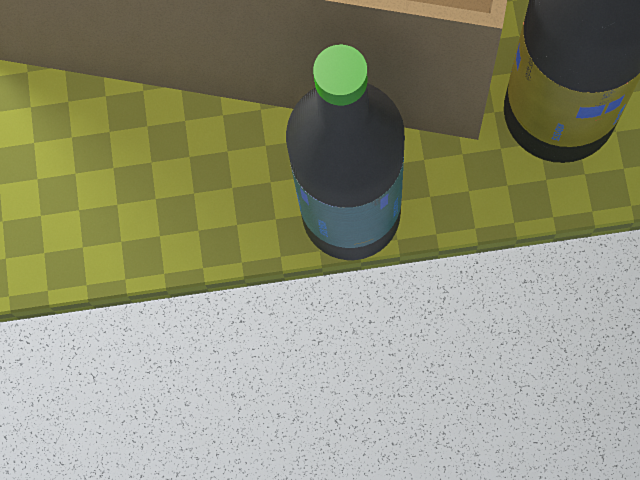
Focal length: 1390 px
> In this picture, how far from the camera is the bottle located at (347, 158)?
85.3 centimetres.
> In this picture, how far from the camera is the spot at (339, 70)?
77.7 centimetres.
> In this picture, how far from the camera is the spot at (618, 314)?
198.4 centimetres.
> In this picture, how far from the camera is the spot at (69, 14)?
98.4 centimetres.
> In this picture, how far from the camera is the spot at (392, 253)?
105.9 centimetres.
